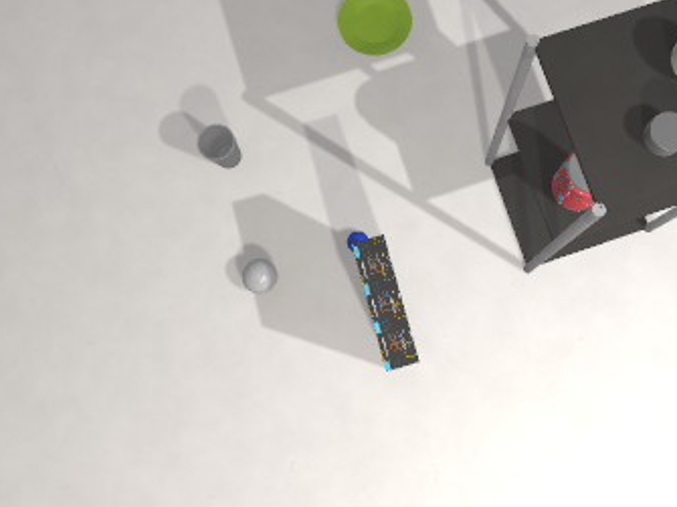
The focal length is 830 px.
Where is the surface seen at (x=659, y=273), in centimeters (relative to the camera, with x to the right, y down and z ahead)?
(62.6, 4.1, 157.4)

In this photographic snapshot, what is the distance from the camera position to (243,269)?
1.604 metres

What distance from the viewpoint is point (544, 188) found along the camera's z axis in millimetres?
1286

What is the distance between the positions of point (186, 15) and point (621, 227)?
0.990m

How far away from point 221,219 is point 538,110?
0.681 m

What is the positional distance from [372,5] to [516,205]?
516 mm

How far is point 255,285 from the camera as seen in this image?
1584 millimetres

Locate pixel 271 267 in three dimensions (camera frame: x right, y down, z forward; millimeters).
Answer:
(-124, 24, 1595)

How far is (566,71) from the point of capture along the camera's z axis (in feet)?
3.226

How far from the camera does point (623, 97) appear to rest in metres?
0.973

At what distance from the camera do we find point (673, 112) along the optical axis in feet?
3.165

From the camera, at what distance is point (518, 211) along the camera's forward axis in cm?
160.3

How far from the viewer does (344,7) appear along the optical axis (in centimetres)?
168.4

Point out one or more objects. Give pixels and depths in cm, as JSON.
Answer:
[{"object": "plate", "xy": [374, 21], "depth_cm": 168.8}, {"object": "box", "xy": [384, 303], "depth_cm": 131.7}, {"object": "cylinder", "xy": [665, 134], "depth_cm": 93.4}, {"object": "cup", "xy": [219, 144], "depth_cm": 166.2}]
